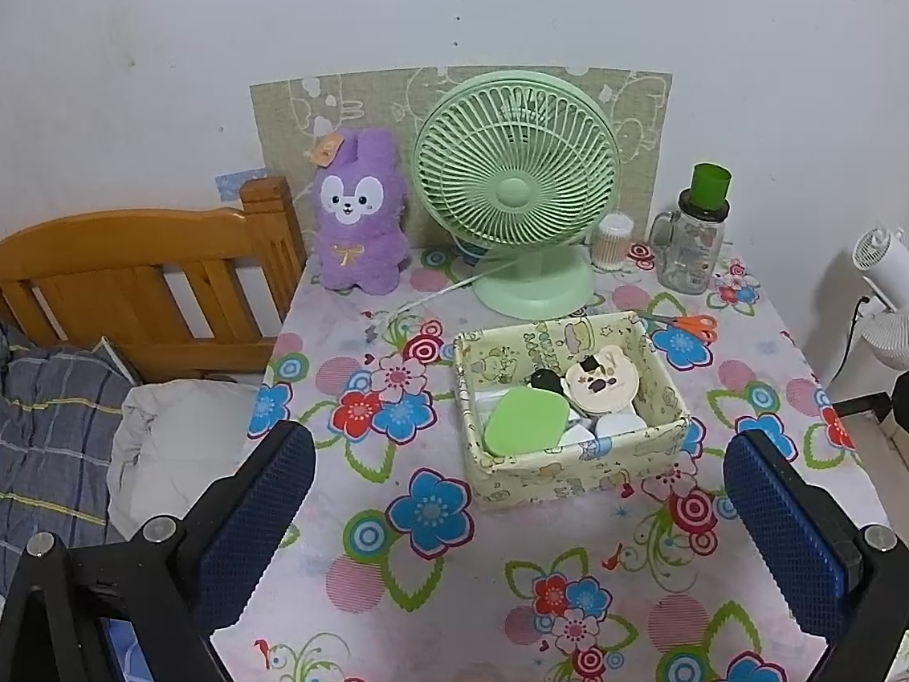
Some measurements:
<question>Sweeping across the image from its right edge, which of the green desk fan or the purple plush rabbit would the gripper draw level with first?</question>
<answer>the green desk fan</answer>
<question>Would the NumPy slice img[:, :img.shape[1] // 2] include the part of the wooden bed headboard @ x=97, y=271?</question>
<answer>yes</answer>
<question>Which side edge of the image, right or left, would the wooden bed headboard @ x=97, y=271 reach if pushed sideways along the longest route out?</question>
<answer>right</answer>
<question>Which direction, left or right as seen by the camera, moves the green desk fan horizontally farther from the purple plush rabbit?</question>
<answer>right</answer>
